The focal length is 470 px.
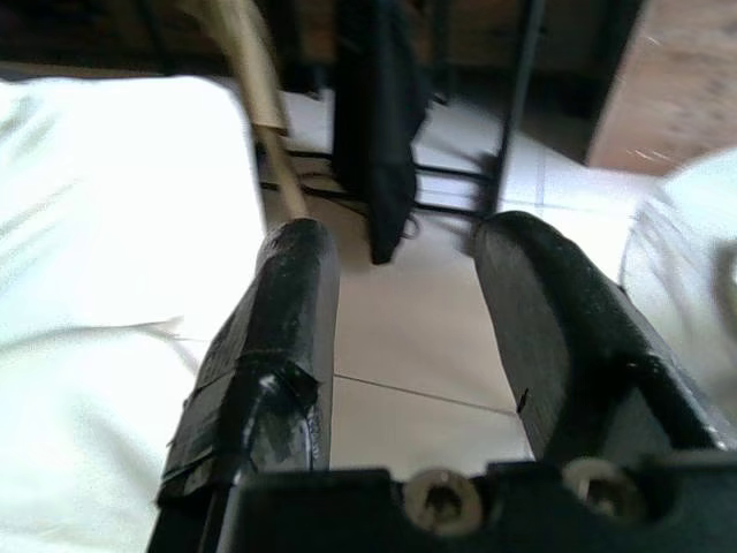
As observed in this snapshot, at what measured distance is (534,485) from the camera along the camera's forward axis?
55mm

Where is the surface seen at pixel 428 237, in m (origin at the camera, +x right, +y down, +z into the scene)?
(0.126, -0.078, 1.053)

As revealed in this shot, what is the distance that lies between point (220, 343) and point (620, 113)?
1.180 metres

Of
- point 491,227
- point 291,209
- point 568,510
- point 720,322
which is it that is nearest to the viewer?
point 568,510

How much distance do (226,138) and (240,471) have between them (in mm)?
322

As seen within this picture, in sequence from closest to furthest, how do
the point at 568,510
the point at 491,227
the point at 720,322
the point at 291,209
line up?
1. the point at 568,510
2. the point at 491,227
3. the point at 720,322
4. the point at 291,209

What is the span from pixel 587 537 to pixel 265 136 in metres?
0.761

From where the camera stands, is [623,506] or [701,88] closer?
[623,506]

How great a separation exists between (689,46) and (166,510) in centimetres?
115.1

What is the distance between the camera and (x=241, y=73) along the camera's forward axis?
693 millimetres

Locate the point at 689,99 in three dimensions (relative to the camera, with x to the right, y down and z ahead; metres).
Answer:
(0.656, -0.360, 0.963)

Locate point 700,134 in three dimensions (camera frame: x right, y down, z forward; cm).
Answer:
(70.9, -30.0, 100.4)

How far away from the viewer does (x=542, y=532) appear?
2.08 inches

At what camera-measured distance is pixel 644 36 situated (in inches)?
36.06

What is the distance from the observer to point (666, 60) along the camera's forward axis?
3.043ft

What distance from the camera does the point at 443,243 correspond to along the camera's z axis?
3.397ft

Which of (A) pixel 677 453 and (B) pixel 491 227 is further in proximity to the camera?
(B) pixel 491 227

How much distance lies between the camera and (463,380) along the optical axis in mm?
835

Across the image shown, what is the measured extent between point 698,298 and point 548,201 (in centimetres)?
77.9

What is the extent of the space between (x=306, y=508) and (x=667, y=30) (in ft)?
3.712

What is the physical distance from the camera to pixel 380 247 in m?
0.814

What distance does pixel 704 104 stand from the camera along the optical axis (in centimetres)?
95.9

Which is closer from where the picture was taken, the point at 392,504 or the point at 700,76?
the point at 392,504
